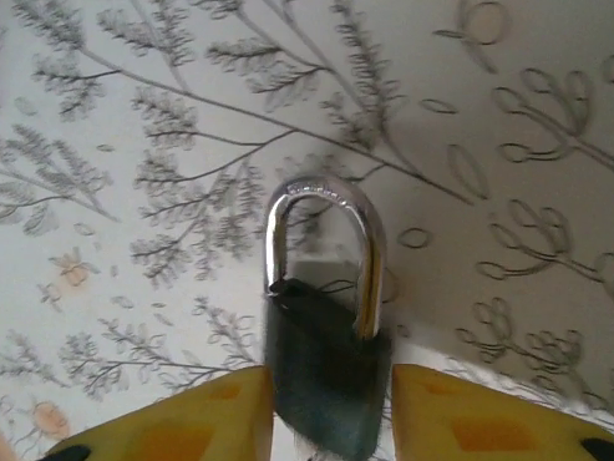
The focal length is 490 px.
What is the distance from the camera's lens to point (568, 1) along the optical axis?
72 mm

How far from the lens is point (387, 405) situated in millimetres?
114

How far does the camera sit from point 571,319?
0.09 metres

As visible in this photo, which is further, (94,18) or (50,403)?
(50,403)

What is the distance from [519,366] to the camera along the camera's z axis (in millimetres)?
97

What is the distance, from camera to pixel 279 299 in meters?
0.11

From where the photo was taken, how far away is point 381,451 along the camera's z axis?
11.9cm

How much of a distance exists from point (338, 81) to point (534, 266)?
0.05 m

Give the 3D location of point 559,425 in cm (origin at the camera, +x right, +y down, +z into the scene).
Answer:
(3.5, 2.7, 6.6)

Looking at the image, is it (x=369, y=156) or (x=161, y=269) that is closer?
(x=369, y=156)

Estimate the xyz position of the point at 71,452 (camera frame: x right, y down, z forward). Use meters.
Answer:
(-0.030, 0.028, 0.065)

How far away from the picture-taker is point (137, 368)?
151 millimetres

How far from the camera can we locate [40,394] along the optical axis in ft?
0.59

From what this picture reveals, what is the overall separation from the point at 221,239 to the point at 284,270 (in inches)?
0.75

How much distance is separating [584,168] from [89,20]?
0.370 feet

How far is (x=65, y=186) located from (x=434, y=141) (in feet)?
0.34

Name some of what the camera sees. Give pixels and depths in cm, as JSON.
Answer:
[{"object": "padlock", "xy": [320, 373], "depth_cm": 9.7}]

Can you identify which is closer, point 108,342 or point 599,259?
point 599,259
